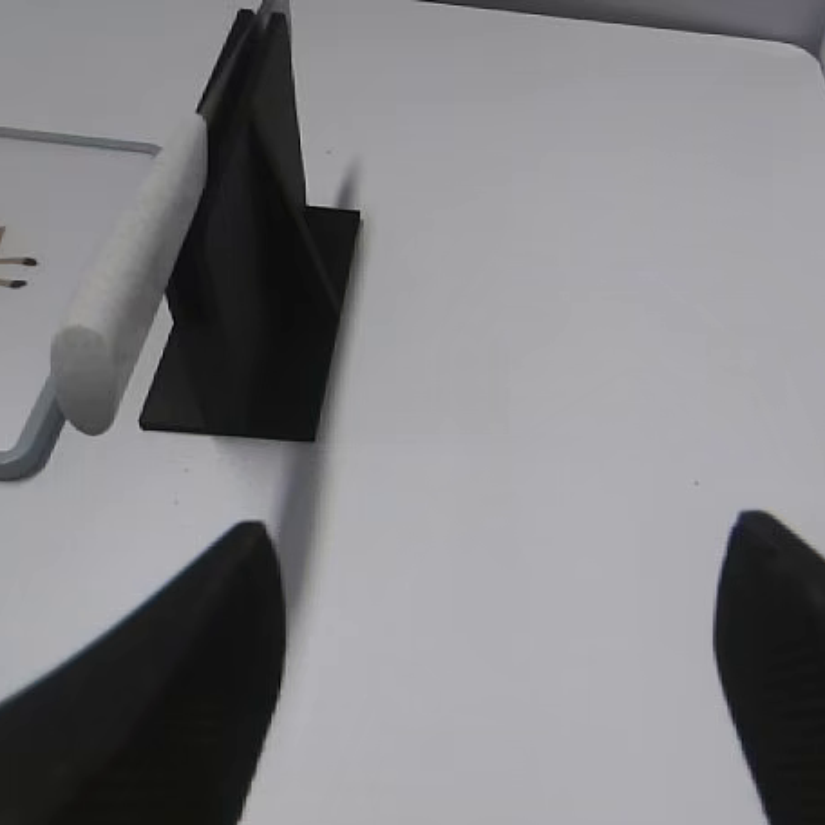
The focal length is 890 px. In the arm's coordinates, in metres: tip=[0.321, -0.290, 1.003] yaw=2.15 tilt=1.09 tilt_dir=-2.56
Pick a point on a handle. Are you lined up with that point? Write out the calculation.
Handle: at (134, 272)
Spot straight below the gripper: below the picture
Gap right in the picture: about -0.108 m
Gap up in the picture: about 0.141 m
Picture right, in the arm's axes = (cos(yaw), sin(yaw)) = (cos(2.15), sin(2.15)) = (-0.547, 0.837)
Picture up, in the arm's axes = (-sin(yaw), cos(yaw)) = (-0.837, -0.547)
Move = gap right * picture right + gap up * picture up = -0.108 * (-0.547, 0.837) + 0.141 * (-0.837, -0.547) = (-0.059, -0.168) m
Target = tip + move = (0.321, -0.290) + (-0.059, -0.168) = (0.262, -0.458) m
Distance to move = sqrt((-0.059)^2 + (-0.168)^2) = 0.178 m
Lined up (within 0.02 m)? 0.178 >= 0.02, so no
